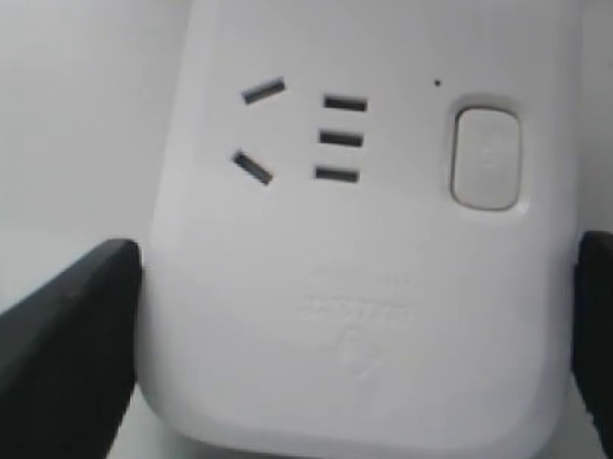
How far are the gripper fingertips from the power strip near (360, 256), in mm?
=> 11 mm
